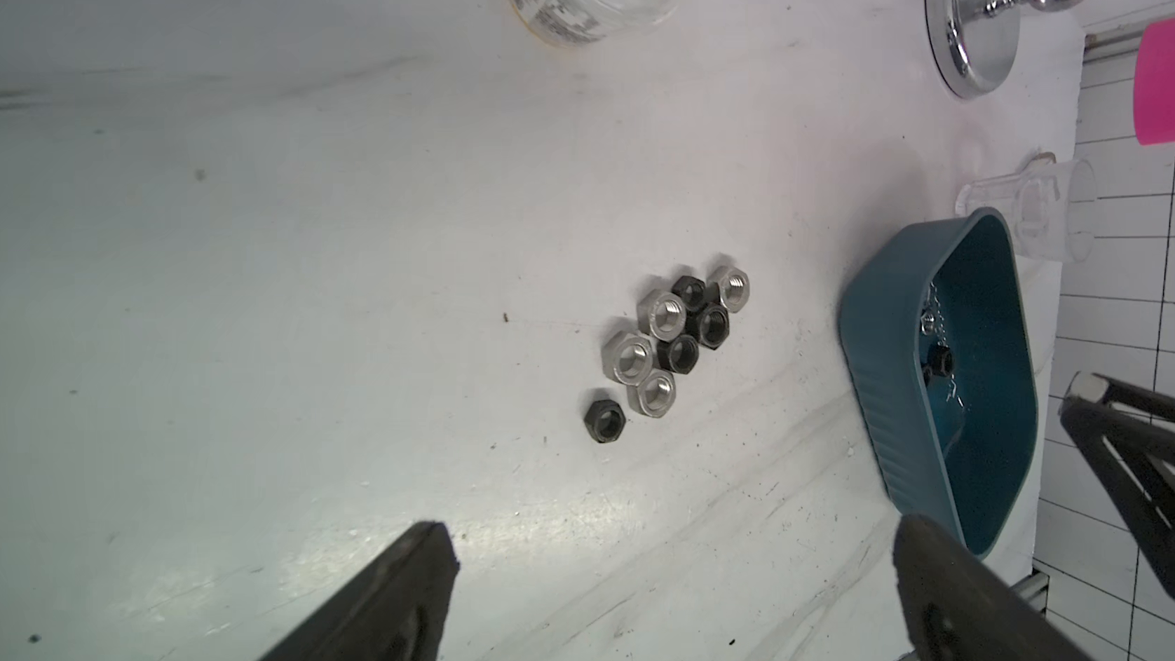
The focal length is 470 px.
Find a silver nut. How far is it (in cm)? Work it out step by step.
Position in the image: (629, 350)
Endpoints: (602, 353), (653, 363)
Span in the image = √((653 − 602)² + (363 − 353)²) = 52 px
Physical span ≈ 2.8 cm
Depth = focal length × physical span / span in the image = 470 × 2.8 / 52 = 25.3 cm
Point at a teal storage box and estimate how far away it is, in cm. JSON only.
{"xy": [951, 427], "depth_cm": 45.1}
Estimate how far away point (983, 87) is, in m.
0.443
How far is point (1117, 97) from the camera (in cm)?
66.4
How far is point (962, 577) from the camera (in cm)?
7.3
